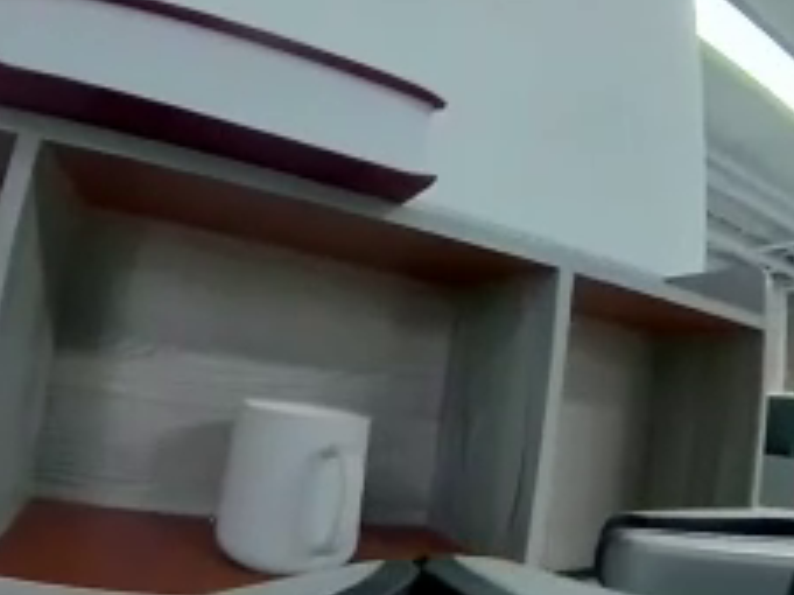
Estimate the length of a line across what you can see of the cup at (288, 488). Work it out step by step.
True size ≈ 7.9 cm
Edge pixels: (222, 481), (361, 497)
Size in the image = √((361 − 222)² + (497 − 481)²) = 140 px
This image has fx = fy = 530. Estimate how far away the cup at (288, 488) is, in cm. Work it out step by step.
Depth = focal length × true size ÷ size in the image = 530 × 7.9 ÷ 140 = 29.9 cm
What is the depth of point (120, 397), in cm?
33.1
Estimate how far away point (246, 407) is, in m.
0.287
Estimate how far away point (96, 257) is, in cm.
33.1
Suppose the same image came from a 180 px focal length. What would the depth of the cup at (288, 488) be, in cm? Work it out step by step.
Depth = focal length × true size ÷ size in the image = 180 × 7.9 ÷ 140 = 10.2 cm
